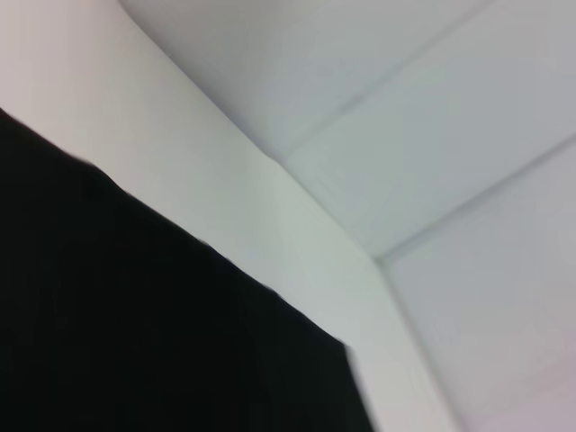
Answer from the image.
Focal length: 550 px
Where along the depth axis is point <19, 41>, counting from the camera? Somewhere near 48.8 centimetres.
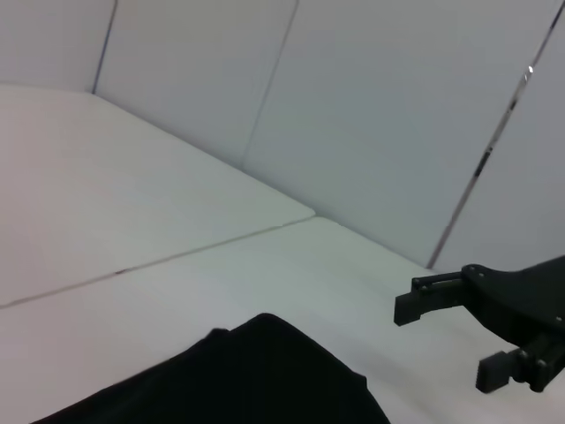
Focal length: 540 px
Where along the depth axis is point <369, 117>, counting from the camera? Somewhere near 88.4 centimetres.
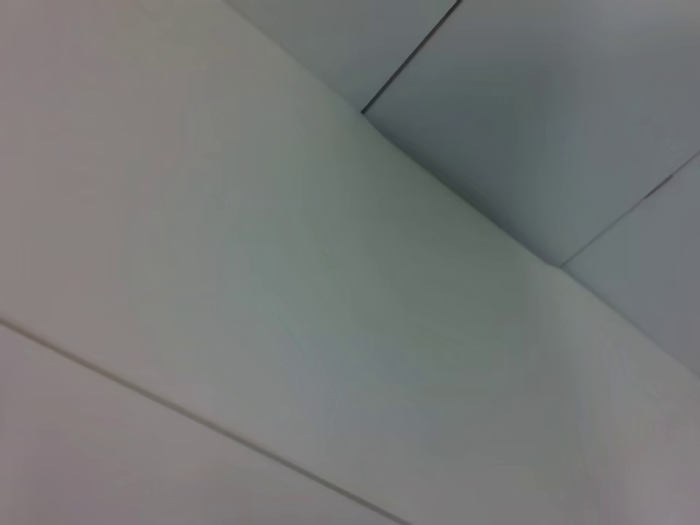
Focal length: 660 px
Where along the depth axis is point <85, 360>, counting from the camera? Somewhere near 30.3 centimetres.
